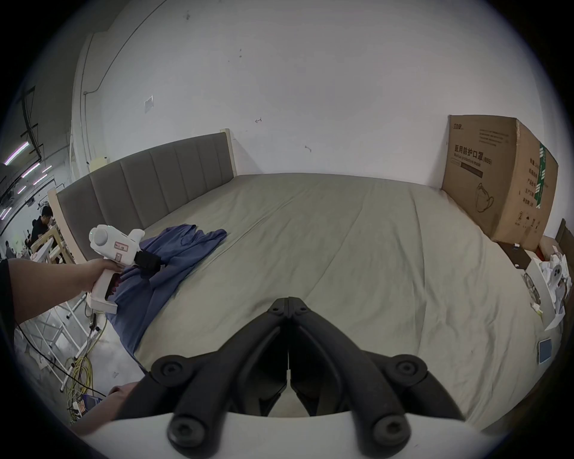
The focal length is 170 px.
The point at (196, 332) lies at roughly 9.4 inches from the camera.
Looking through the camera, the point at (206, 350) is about 8.3 inches away.
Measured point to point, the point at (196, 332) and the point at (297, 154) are 42.9 inches apart.
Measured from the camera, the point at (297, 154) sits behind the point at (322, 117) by 7.1 inches.
